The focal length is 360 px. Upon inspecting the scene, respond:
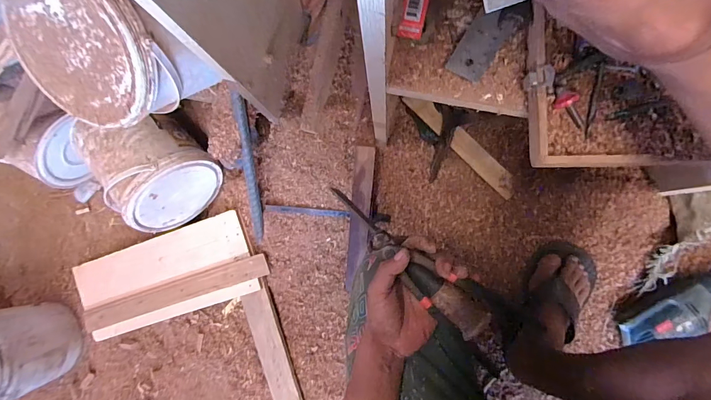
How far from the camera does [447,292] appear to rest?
0.409 meters

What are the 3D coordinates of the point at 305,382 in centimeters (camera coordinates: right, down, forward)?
(-10.1, 36.7, 73.1)

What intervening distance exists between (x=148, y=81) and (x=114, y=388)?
2.443ft

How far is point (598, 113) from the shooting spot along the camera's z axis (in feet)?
1.083

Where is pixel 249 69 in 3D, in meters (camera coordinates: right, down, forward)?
(-0.144, -0.177, 0.491)

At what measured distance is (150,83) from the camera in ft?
1.293

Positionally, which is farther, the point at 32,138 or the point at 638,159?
the point at 32,138

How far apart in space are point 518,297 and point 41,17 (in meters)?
0.773

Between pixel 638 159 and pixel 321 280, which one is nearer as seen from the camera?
pixel 638 159

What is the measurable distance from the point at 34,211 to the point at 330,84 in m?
0.805

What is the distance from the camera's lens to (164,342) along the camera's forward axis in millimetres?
786

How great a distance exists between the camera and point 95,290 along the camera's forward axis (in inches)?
31.05

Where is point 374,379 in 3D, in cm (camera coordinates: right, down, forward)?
(2.1, 20.0, 40.4)

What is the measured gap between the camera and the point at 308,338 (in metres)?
0.734

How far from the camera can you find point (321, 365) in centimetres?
73.1

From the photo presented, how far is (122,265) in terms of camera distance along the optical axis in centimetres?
77.5

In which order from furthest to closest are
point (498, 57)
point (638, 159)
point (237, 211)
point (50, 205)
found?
1. point (50, 205)
2. point (237, 211)
3. point (498, 57)
4. point (638, 159)

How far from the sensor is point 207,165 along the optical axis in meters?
0.666

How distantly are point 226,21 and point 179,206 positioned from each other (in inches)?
15.86

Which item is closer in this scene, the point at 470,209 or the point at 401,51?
the point at 401,51

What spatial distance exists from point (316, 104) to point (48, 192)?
70.1cm

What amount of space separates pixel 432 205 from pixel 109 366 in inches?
30.97

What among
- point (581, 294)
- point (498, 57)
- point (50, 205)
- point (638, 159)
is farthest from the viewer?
point (50, 205)
